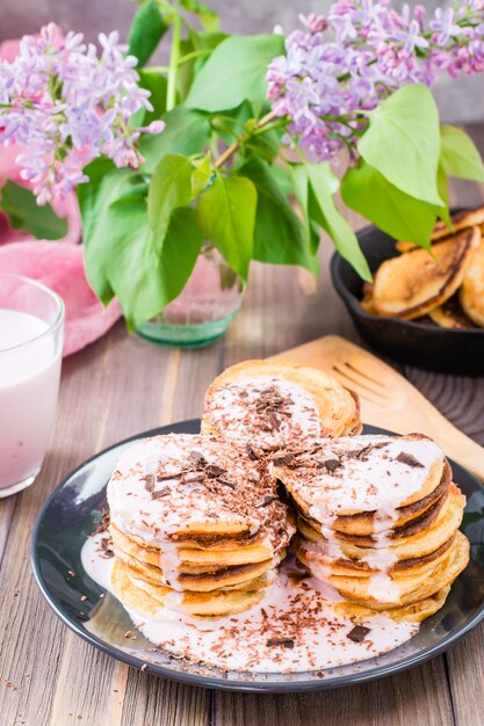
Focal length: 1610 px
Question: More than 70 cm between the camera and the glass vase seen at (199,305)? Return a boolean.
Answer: True

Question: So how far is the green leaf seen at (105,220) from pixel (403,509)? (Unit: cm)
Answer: 34.7

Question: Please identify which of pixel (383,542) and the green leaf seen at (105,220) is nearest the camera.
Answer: pixel (383,542)

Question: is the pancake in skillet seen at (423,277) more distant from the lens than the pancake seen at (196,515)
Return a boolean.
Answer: True

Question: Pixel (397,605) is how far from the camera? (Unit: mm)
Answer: 856

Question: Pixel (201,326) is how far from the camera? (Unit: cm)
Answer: 117.9

